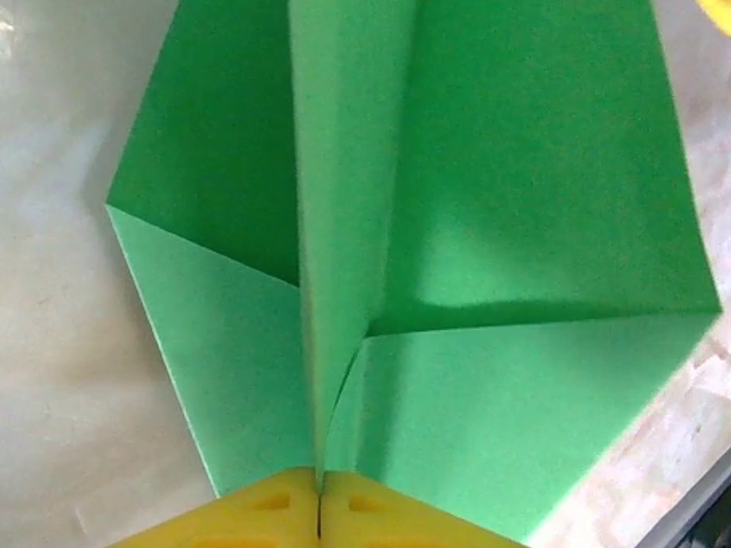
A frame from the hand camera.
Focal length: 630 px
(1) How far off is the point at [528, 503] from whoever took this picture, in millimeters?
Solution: It's roughly 115 millimeters from the lens.
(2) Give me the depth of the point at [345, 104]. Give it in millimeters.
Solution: Maybe 80 millimeters.
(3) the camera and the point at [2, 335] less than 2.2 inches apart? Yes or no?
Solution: No
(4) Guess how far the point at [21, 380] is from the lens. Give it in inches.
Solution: Close to 3.0 inches.
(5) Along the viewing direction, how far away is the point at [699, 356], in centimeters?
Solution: It's about 23.8 centimeters away.
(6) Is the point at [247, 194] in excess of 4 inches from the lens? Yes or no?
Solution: No
